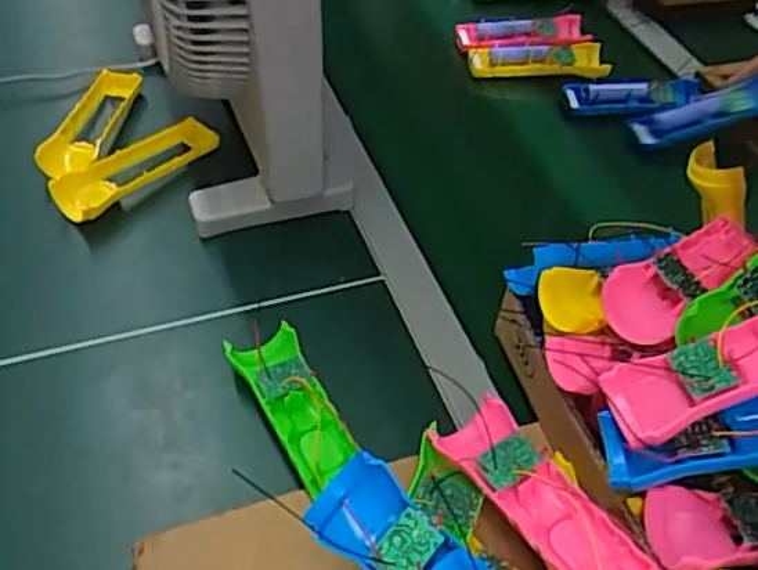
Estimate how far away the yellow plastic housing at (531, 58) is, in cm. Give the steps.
Edge pixels: (467, 63), (611, 64)
True span ≈ 15.3 cm
Apparent span = √((611 - 467)² + (64 - 63)²) = 144 px
Focal length ≈ 790 px
Distance = focal length × true span / apparent span = 790 × 15.3 / 144 = 83.9 cm
